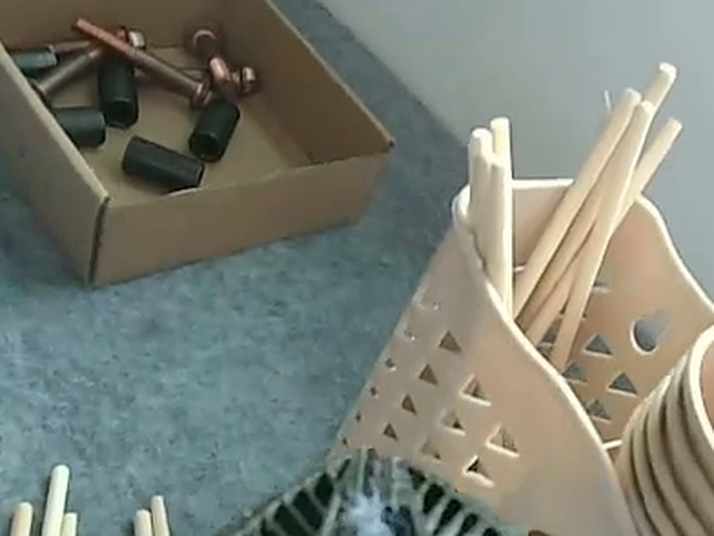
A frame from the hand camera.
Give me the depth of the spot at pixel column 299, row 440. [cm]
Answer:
Roughly 33.3 cm.
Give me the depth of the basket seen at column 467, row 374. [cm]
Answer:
Roughly 21.0 cm.
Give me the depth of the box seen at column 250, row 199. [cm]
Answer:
Roughly 36.4 cm.
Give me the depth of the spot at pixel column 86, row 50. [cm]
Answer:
Roughly 42.4 cm.
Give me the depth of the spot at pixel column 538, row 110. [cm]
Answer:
Roughly 48.4 cm.
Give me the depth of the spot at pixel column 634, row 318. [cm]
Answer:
Roughly 24.7 cm.
